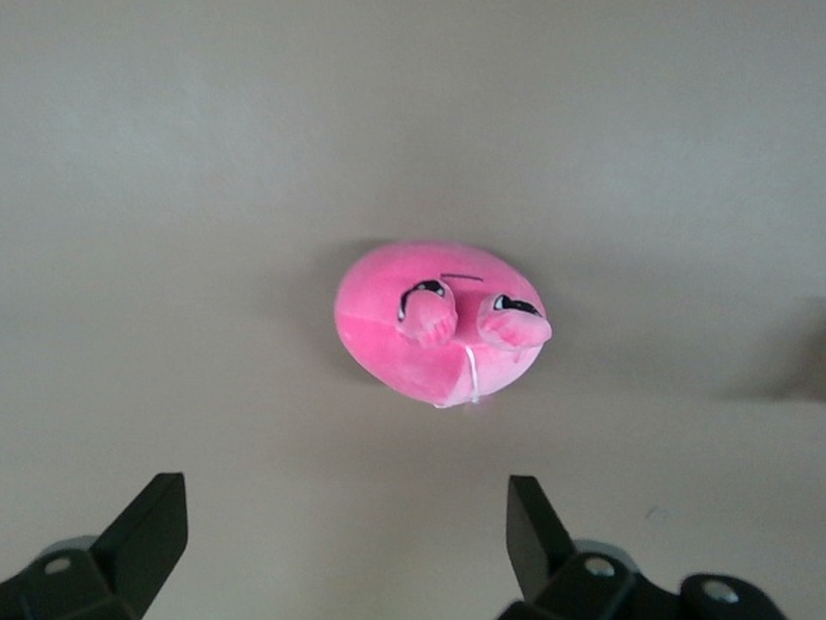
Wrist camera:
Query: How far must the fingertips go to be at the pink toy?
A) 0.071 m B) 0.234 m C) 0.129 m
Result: B) 0.234 m
